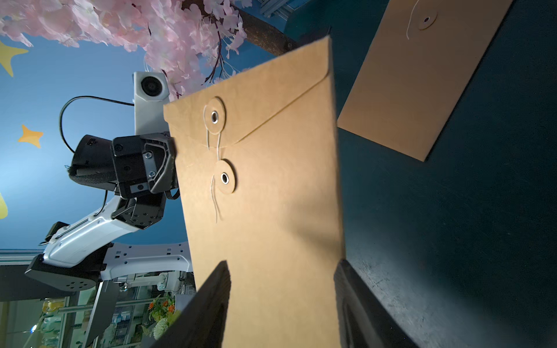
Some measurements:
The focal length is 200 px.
Q1. If I want the fingers aimed exactly at the brown kraft-paper file bag seen at x=264, y=196, how do I shift them without going forward?
A1. left 1.0 centimeters and up 1.5 centimeters

Q2. In the direction the gripper is pointing, how far off is the brown kraft-paper file bag seen at x=264, y=196?
a) 7.6 centimeters
b) 3.9 centimeters
A2. b

